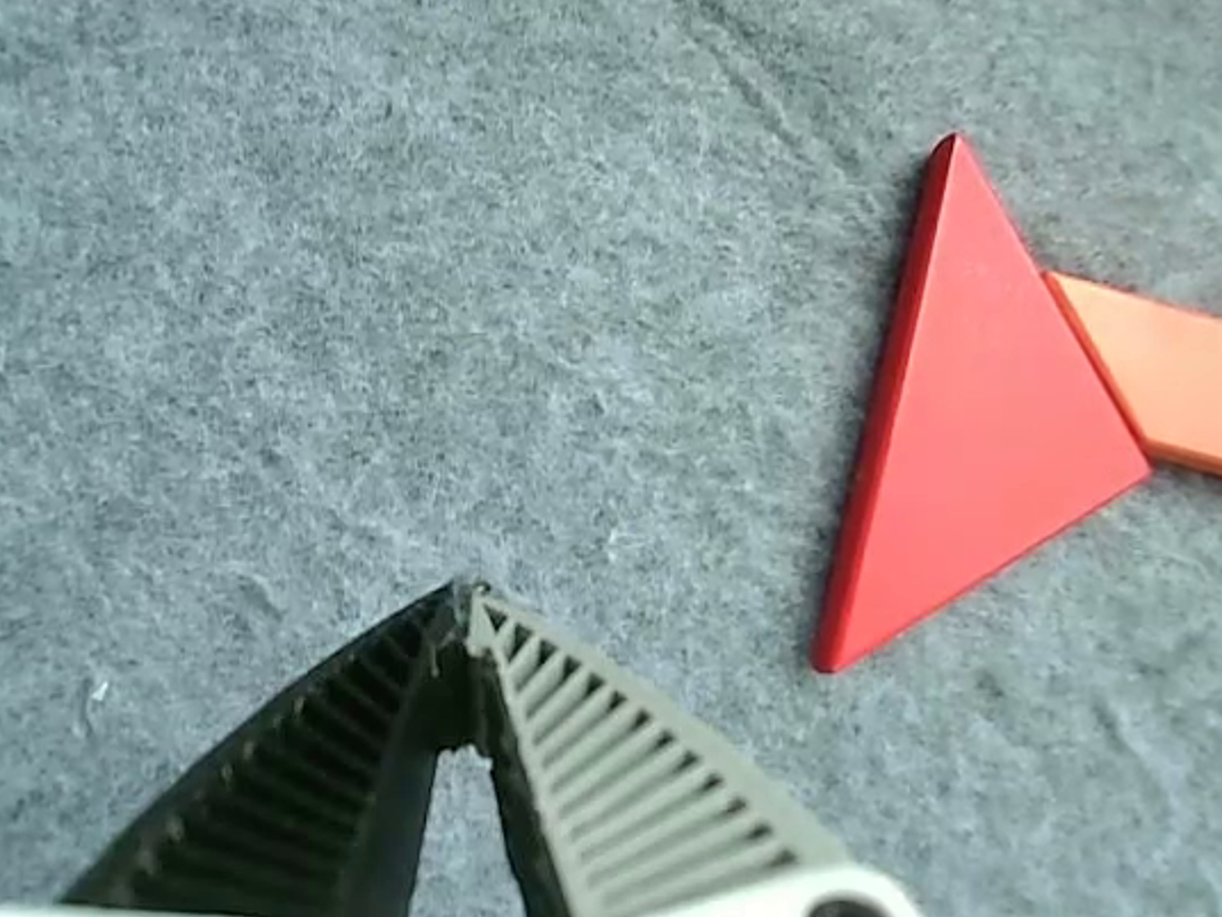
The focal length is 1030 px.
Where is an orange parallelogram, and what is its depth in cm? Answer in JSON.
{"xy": [1177, 366], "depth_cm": 17.8}
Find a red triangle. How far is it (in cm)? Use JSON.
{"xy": [999, 439], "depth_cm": 17.2}
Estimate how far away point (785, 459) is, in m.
0.18
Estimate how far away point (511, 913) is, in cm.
16.2
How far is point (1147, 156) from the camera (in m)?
0.19
